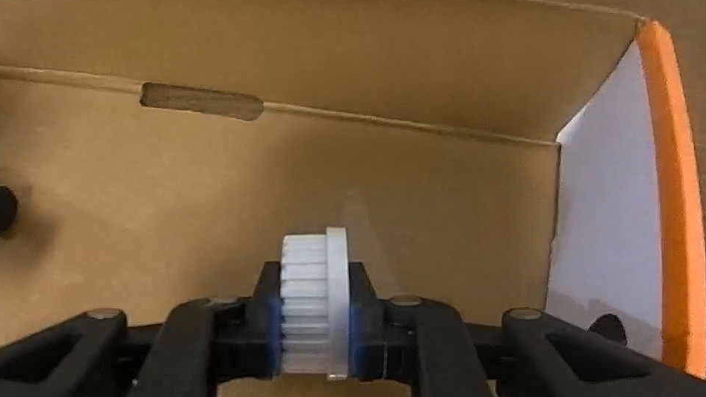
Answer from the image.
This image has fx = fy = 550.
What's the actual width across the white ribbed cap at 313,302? approximately 1.3 centimetres
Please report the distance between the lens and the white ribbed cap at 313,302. approximately 10.5 centimetres
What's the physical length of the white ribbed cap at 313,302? approximately 3.0 centimetres
